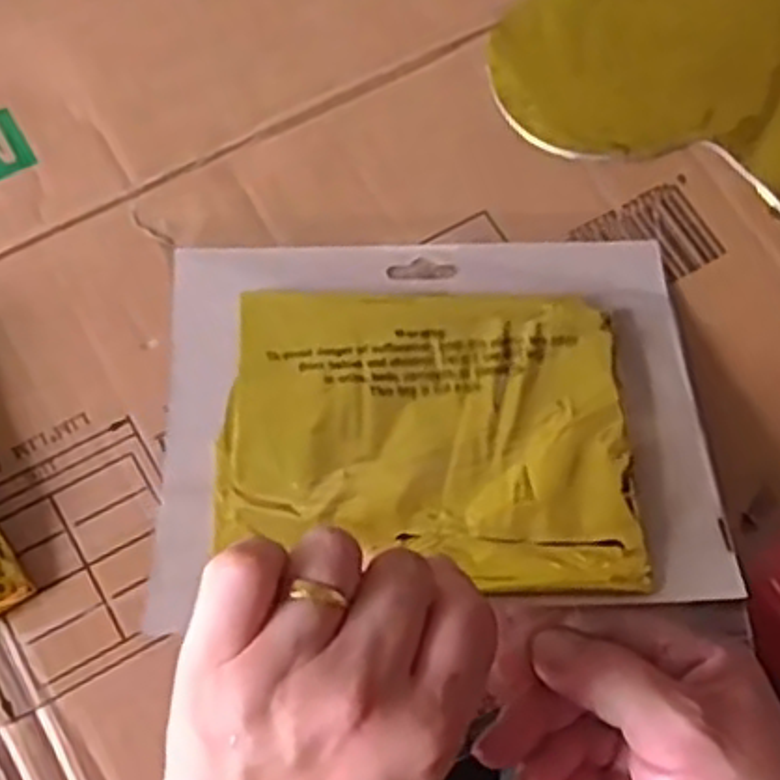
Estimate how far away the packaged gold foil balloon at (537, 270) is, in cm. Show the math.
Edge pixels: (164, 449), (702, 418)
Real size ≈ 19.5 cm
Size in the image = √((702 − 164)² + (449 − 418)²) = 539 px
Focal length ≈ 1070 px
Distance from the camera = focal length × real size / size in the image = 1070 × 19.5 / 539 = 38.7 cm
